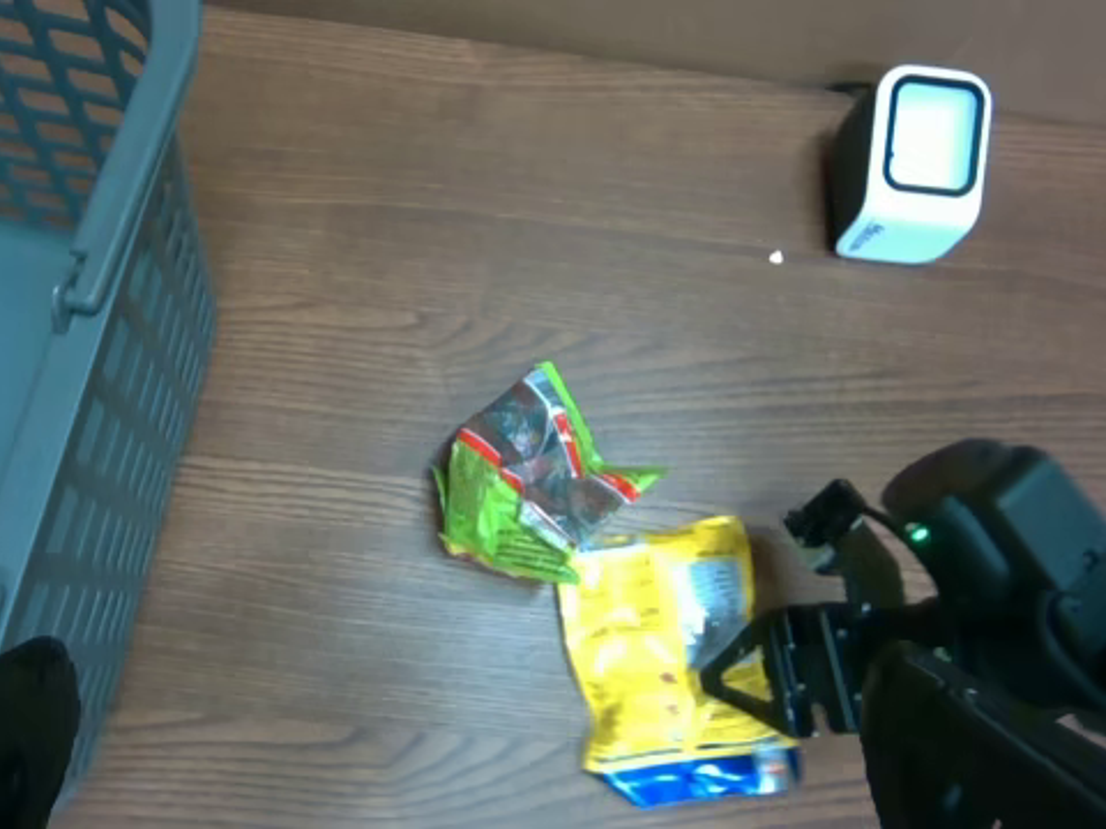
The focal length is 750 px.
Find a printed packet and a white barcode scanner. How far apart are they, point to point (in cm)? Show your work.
Printed packet: at (657, 602), depth ≈ 49.2 cm
White barcode scanner: at (908, 153), depth ≈ 54.6 cm
Gap in the image plane ≈ 37.5 cm
Depth gap = 54.6 − 49.2 = 5.4 cm
Straight-line distance = √(gap in the image plane² + depth gap²) = √(37.5² + 5.4²) = 37.9 cm
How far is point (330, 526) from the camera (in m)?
0.504
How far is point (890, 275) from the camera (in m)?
0.599
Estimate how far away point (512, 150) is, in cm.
59.9
